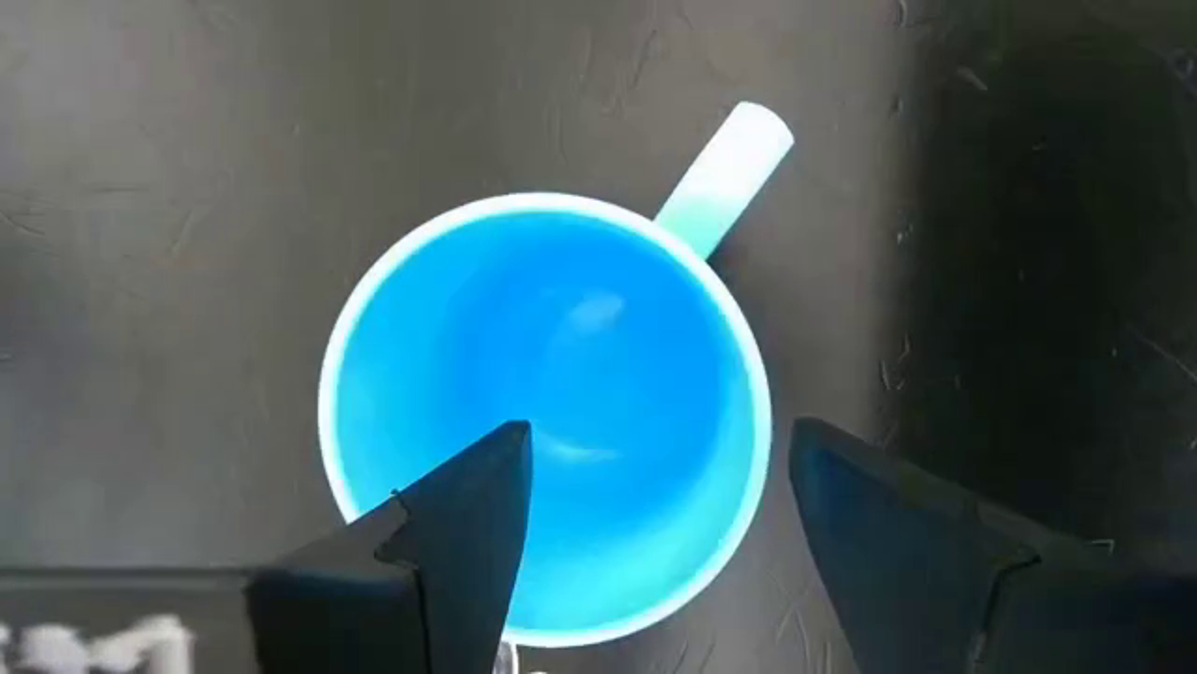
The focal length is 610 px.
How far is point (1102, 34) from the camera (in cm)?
17.8
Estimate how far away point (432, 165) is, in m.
0.204
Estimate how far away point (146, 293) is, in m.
0.220
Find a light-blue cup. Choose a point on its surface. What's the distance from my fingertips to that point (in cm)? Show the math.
Where the fingertips would meet: at (658, 442), depth ≈ 10.9 cm
Light-blue cup: at (543, 311), depth ≈ 19.6 cm
Ahead = object depth - fingertip depth = 19.6 - 10.9 = 8.7 cm
Right of the fingertips ≈ -2.9 cm
Down from the fingertips ≈ -2.8 cm
Distance = sqrt(ahead^2 + right^2 + down^2) = sqrt(8.7^2 + (-2.9)^2 + (-2.8)^2) = 9.6 cm
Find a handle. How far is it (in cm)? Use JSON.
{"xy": [750, 143], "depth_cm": 11.7}
